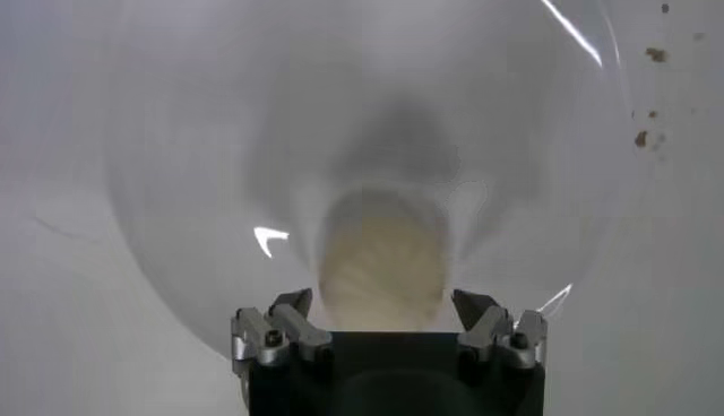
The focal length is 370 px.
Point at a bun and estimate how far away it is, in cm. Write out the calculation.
Position in the image: (380, 271)
Edge pixels: (321, 271), (445, 271)
Span in pixels = 445 − 321 = 124 px
Actual span ≈ 8.5 cm
Distance = focal length × actual span / span in pixels = 370 × 8.5 / 124 = 25.4 cm
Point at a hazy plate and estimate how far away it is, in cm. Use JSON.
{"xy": [205, 170], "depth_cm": 23.4}
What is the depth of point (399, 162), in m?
0.244
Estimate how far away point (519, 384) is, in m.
0.137
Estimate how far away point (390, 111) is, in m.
0.238
